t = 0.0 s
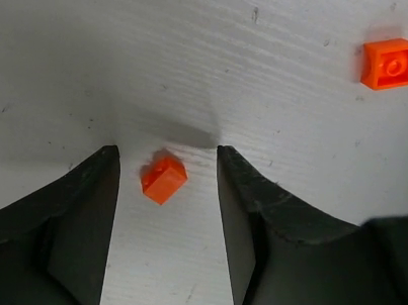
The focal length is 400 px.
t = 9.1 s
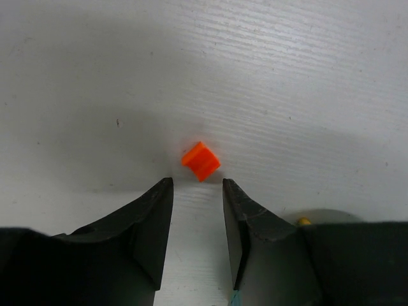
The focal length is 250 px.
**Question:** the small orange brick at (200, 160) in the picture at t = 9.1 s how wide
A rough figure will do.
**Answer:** 2 cm.

